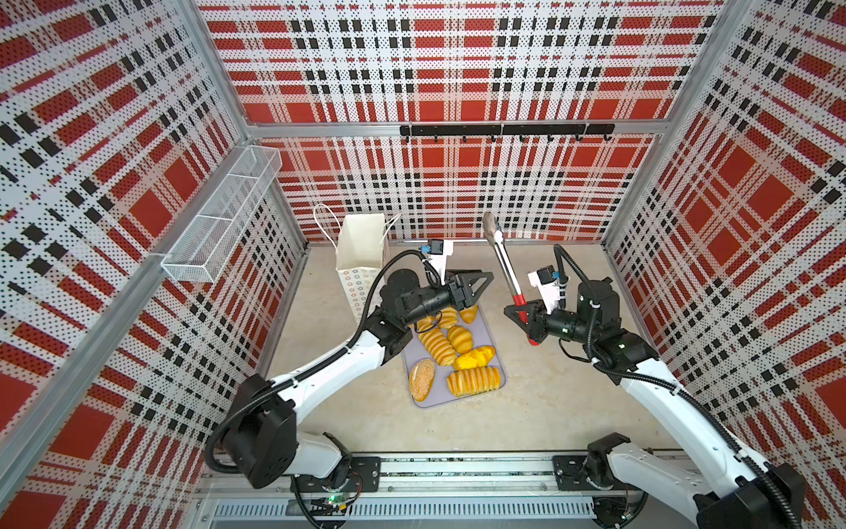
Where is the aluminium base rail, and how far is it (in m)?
(554, 488), 0.747 m
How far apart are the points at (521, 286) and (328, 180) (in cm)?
74.1
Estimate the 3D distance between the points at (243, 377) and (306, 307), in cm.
25.8
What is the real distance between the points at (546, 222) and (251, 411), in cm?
108.9
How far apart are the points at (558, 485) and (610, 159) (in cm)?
91.8
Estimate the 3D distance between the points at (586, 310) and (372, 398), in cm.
59.6
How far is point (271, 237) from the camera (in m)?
1.079
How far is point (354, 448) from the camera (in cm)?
78.4
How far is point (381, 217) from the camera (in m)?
0.938
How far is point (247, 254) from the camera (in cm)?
94.2
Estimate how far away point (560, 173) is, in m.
1.059
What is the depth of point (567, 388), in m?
0.887
